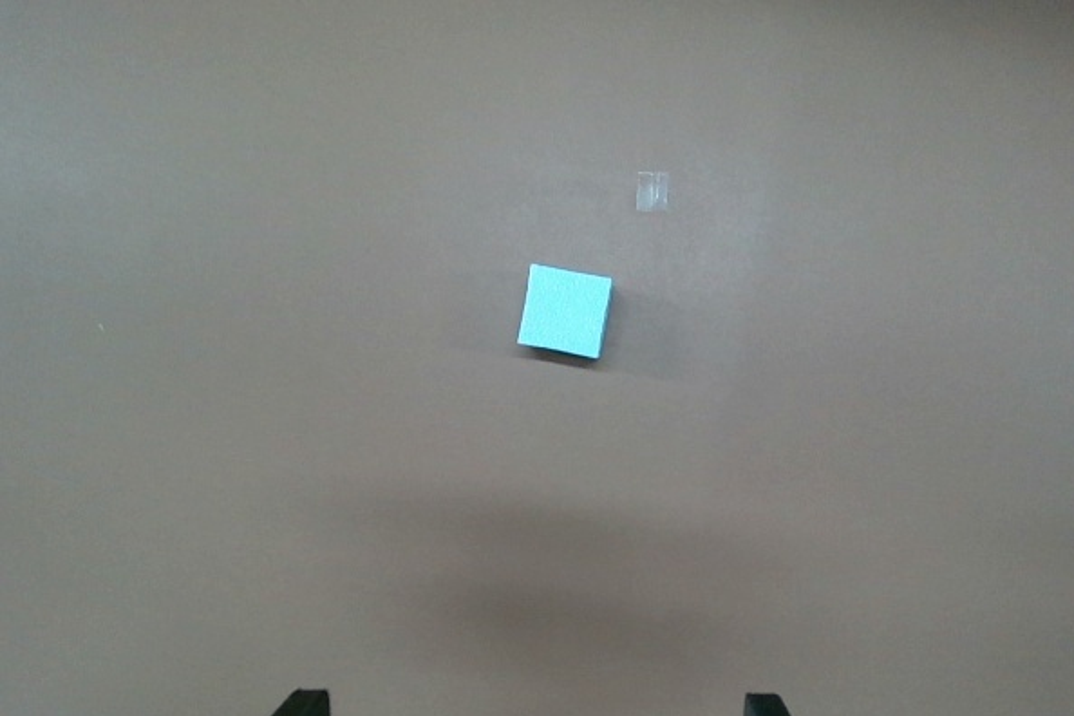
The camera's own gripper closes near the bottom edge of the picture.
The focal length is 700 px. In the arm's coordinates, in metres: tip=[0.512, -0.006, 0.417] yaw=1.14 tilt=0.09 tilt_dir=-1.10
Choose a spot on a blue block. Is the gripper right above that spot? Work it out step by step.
Blue block: at (568, 302)
Going straight down, the gripper lands at: (600, 435)
Gap right in the picture ≈ -0.022 m
Gap up in the picture ≈ 0.109 m
Picture right, in the arm's axes = (cos(yaw), sin(yaw)) = (cos(1.14), sin(1.14)) = (0.418, 0.909)
Picture up, in the arm's axes = (-sin(yaw), cos(yaw)) = (-0.909, 0.418)
Move = gap right × picture right + gap up × picture up = -0.022 × (0.418, 0.909) + 0.109 × (-0.909, 0.418) = (-0.108, 0.026) m
Target = tip + move = (0.512, -0.006) + (-0.108, 0.026) = (0.404, 0.020) m
Length of the move = √((-0.108)² + 0.026²) = 0.111 m
Lined up (within 0.02 m)? 0.111 ≥ 0.02, so no
